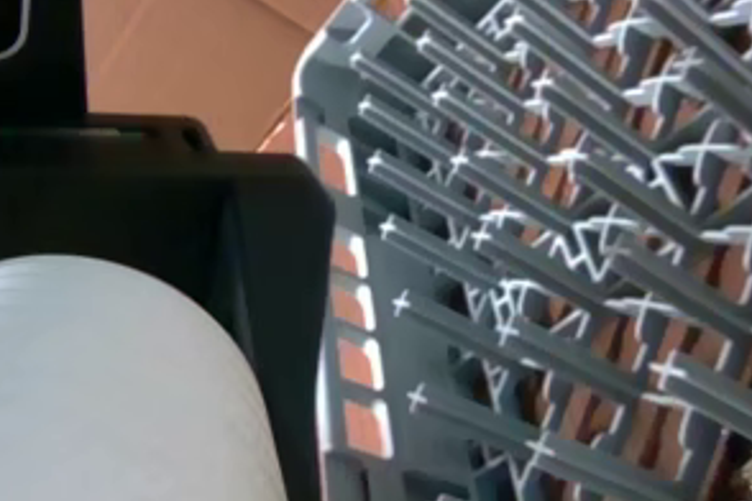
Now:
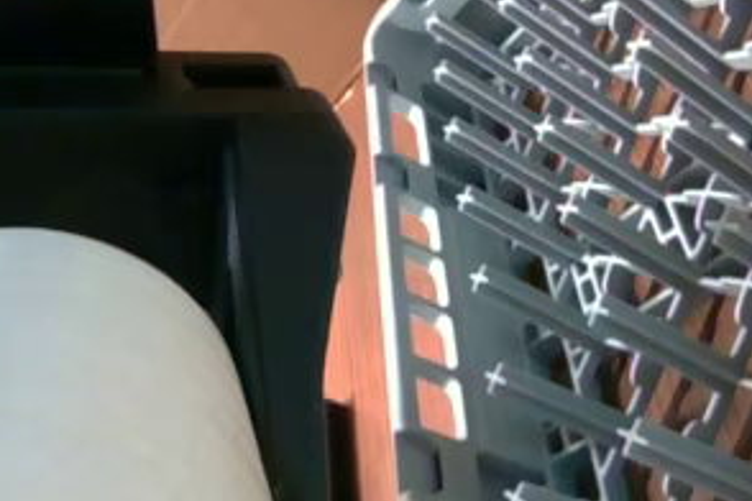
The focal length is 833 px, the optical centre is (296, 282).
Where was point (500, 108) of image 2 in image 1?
[422, 141]
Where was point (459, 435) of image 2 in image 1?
[385, 454]
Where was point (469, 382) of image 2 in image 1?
[394, 402]
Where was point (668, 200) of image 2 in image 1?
[576, 227]
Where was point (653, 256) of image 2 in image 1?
[562, 280]
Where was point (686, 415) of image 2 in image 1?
[596, 428]
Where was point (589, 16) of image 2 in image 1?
[503, 54]
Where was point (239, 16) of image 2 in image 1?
[171, 50]
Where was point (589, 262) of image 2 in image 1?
[506, 286]
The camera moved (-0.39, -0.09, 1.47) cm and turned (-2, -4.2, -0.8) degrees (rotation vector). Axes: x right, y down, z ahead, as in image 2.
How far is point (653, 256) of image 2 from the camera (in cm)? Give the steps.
Match in image 1: (562, 280)
Lens distortion: small
Without the rotation = (562, 280) rotated by (2, 4.2, 0.8) degrees = (631, 255)
Shift in x = 631 - 653 = -22 px
Pixels from centre = 631 - 296 = 335 px
Depth = (focal length * move right - pixels from centre * move ahead) / shift = (833 * (-0.39) - 335 * 1.47) / (-22) = (-324.87 - 492.45) / (-22) = -817.32 / (-22) = 37.2 cm
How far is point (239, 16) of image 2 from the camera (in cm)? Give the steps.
Match in image 1: (171, 50)
Lens distortion: small
Without the rotation = (171, 50) rotated by (2, 4.2, 0.8) degrees = (235, 19)
Shift in x = 235 - 239 = -4 px, too small to triangulate
Depth: about 77.1 cm
